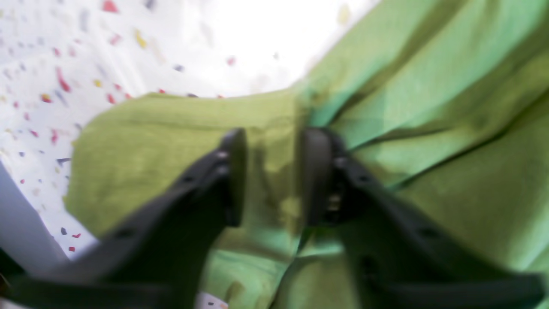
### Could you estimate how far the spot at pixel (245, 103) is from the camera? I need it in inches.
5.0 inches

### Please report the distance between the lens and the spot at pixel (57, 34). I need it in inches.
6.8 inches

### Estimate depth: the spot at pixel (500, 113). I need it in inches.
3.6 inches

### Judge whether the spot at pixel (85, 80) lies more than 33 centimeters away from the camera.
no

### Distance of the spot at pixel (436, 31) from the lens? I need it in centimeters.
8.9 centimeters

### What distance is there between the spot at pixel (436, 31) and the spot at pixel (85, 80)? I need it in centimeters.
23.2 centimeters

